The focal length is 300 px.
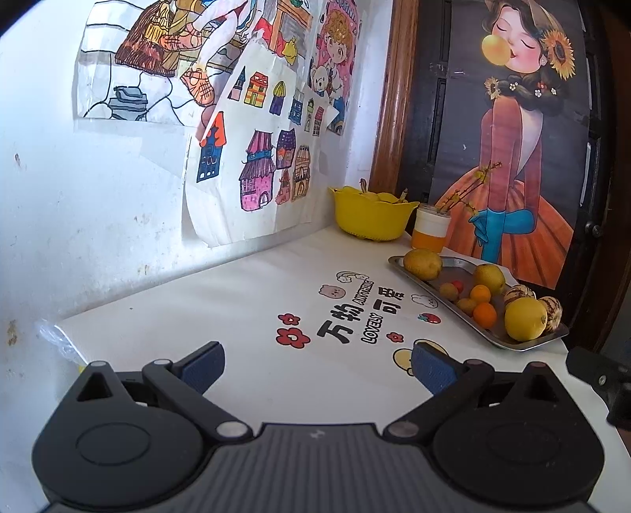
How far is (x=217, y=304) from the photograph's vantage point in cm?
26.8

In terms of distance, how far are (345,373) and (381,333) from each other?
8.2cm

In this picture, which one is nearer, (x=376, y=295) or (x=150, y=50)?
(x=150, y=50)

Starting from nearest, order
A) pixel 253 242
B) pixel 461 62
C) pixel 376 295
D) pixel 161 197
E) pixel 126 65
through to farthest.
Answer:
pixel 126 65 → pixel 161 197 → pixel 376 295 → pixel 253 242 → pixel 461 62

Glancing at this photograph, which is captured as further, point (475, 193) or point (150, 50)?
point (475, 193)

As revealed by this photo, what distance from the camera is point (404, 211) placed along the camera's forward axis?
60.4 centimetres

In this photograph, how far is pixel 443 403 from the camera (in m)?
0.07

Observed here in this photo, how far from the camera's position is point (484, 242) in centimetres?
90.5

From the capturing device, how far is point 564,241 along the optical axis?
79.0 centimetres

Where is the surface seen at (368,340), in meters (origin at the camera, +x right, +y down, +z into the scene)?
(0.049, 0.064, 0.274)

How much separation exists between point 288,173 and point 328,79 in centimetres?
25.3

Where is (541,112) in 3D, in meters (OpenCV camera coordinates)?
(0.789, -0.567, 0.683)

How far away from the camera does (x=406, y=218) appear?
0.63 m

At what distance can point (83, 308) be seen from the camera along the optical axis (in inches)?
7.35

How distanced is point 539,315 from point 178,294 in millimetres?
394

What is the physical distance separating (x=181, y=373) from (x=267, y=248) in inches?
15.36

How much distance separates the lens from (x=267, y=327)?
265mm

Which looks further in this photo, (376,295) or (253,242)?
(253,242)

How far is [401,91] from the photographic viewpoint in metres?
0.66

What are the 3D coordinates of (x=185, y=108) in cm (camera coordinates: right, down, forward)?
(-12.9, -16.1, 23.2)

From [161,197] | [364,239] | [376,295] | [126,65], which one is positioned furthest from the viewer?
[364,239]

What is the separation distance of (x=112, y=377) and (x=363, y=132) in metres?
0.81

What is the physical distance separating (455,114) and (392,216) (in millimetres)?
555
